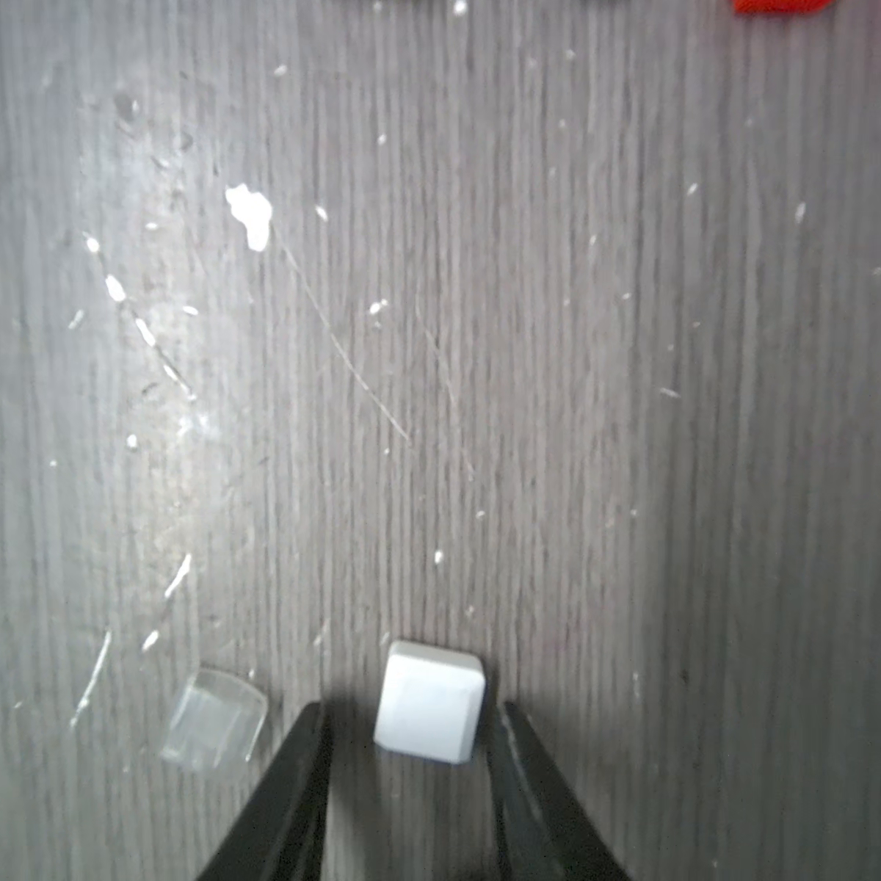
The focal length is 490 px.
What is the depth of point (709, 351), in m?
0.09
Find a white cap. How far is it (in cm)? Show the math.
Pixel: (429, 705)
Edge pixels: (381, 692), (480, 713)
Size in pixels = sqrt((480 - 381)**2 + (713 - 692)**2) = 101 px
Actual size ~ 1.8 cm
Distance from the camera = focal length * actual size / size in pixels = 490 * 1.8 / 101 = 8.7 cm
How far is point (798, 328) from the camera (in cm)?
8.8
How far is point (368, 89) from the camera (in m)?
0.09
